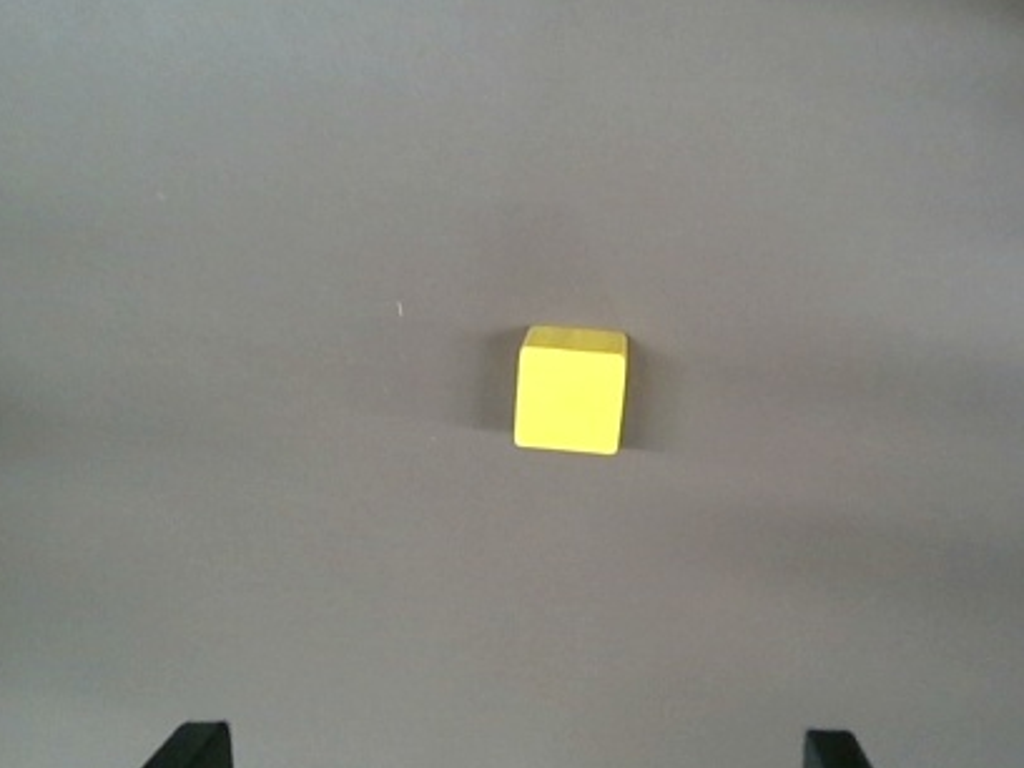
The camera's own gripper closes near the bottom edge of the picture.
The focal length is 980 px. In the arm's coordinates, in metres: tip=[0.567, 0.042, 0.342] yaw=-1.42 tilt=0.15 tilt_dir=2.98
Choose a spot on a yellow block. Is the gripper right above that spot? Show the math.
Yellow block: pixel (570, 370)
Spot straight below the gripper: (589, 368)
Offset right in the image ≈ -0.008 m
Offset up in the image ≈ -0.002 m
Image right, in the arm's axes = (cos(yaw), sin(yaw)) = (cos(-1.42), sin(-1.42)) = (0.150, -0.989)
Image up, in the arm's axes = (-sin(yaw), cos(yaw)) = (0.989, 0.150)
Move = offset right × image right + offset up × image up = -0.008 × (0.150, -0.989) + (-0.002) × (0.989, 0.150) = (-0.003, 0.008) m
Target = tip + move = (0.567, 0.042) + (-0.003, 0.008) = (0.564, 0.050) m
Length of the move = √((-0.003)² + 0.008²) = 0.009 m
Lined up (within 0.02 m)? 0.009 < 0.02, so yes
